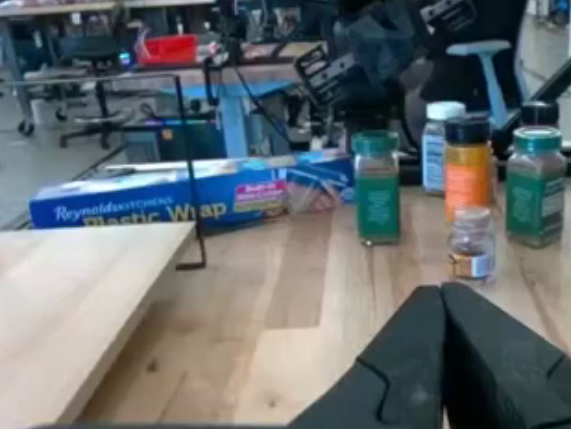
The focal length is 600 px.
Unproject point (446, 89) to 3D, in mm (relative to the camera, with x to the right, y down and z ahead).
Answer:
(566, -439, 2043)

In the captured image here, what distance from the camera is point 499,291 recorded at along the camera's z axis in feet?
1.555

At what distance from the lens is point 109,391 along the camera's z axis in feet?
1.382

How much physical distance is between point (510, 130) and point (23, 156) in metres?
3.555

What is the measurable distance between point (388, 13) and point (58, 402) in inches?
15.91

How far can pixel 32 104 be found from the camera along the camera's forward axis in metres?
4.254

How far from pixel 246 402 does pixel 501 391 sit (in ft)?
1.112

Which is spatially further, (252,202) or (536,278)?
(252,202)

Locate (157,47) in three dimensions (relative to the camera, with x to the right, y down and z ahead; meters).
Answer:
(-0.474, -0.640, 2.386)

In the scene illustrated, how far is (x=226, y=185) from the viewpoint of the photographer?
675 mm

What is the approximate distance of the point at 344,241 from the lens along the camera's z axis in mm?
607

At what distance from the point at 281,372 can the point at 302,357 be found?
0.020 m

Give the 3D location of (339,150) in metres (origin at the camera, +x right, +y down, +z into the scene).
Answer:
(0.065, -0.075, 0.706)

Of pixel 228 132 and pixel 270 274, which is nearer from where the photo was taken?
pixel 270 274

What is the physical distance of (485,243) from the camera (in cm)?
47.6

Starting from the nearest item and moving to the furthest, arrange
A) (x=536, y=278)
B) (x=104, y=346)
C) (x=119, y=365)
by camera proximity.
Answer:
(x=104, y=346) → (x=119, y=365) → (x=536, y=278)

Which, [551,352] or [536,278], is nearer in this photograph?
[551,352]

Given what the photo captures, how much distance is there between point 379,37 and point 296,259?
220mm

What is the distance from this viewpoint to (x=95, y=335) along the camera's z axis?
0.404 meters

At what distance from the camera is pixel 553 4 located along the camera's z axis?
12.567ft

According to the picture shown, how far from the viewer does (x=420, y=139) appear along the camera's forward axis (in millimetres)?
745

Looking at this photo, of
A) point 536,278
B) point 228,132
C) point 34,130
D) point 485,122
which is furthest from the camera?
point 34,130

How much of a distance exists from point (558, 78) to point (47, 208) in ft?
1.932
